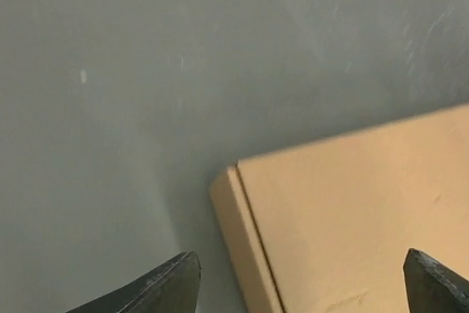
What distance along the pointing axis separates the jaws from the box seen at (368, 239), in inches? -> Still 3 inches.
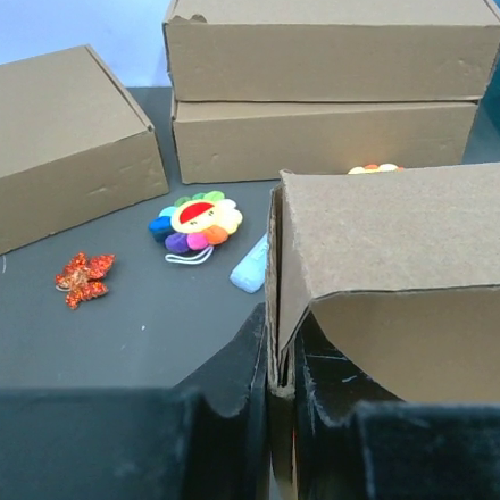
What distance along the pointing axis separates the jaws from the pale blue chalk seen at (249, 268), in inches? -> Still 5 inches.
